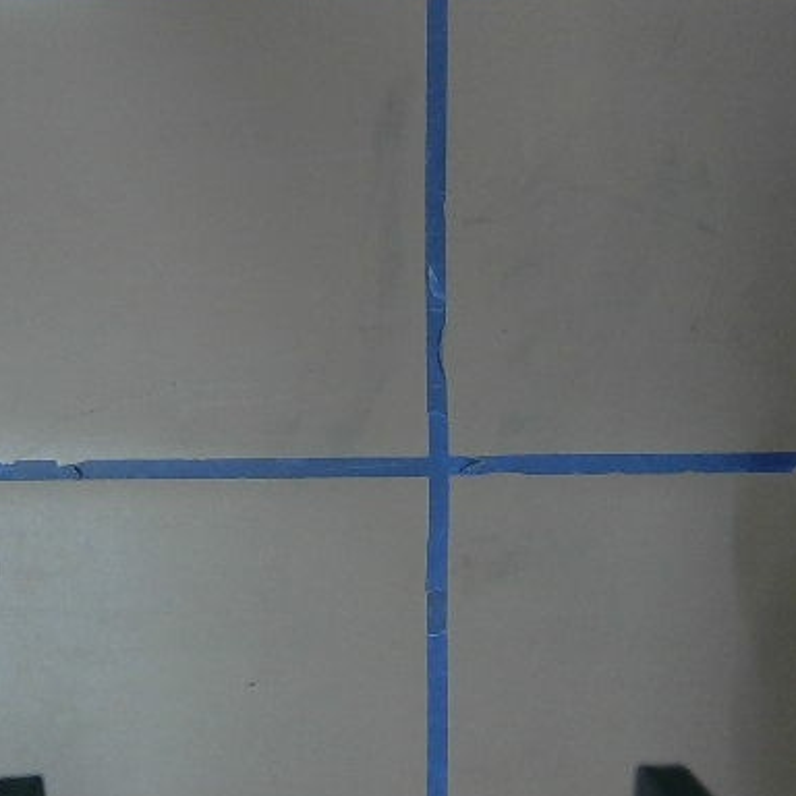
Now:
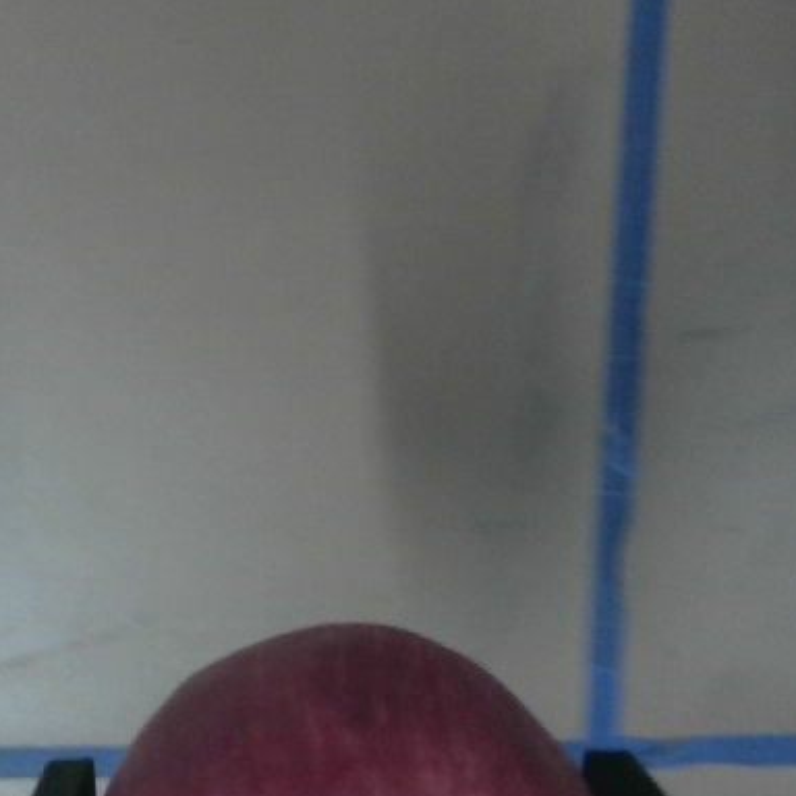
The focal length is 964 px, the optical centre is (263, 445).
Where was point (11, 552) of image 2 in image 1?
[102, 344]
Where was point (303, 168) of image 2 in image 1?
[263, 133]
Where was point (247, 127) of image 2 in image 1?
[234, 112]
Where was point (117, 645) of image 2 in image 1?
[160, 398]
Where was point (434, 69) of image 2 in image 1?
[331, 82]
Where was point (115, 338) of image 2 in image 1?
[162, 224]
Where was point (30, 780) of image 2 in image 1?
[113, 479]
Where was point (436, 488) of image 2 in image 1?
[337, 307]
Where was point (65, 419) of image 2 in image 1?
[134, 269]
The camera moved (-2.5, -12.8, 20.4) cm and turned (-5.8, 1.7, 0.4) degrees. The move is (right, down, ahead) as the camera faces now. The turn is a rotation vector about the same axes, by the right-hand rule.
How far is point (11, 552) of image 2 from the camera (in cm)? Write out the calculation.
In image 1: (102, 344)
Lens distortion: small
Without the rotation = (102, 344) rotated by (5.8, -1.7, -0.4) degrees = (69, 244)
Parallax in y = 244 - 552 = -308 px
Pixels from centre = 244 - 445 = -201 px
Depth = (focal length * move down - pixels from centre * move ahead) / parallax = (964 * (-12.8) - (-201) * 20.4) / (-308) = (-12339.2 - (-4100.4)) / (-308) = -8238.8 / (-308) = 26.7 cm
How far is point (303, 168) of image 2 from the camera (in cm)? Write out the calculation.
In image 1: (263, 133)
Lens distortion: small
Without the rotation = (263, 133) rotated by (5.8, -1.7, -0.4) degrees = (231, 21)
Parallax in y = 21 - 168 = -147 px
Pixels from centre = 21 - 445 = -424 px
Depth = (focal length * move down - pixels from centre * move ahead) / parallax = (964 * (-12.8) - (-424) * 20.4) / (-147) = (-12339.2 - (-8649.6)) / (-147) = -3689.6 / (-147) = 25.1 cm
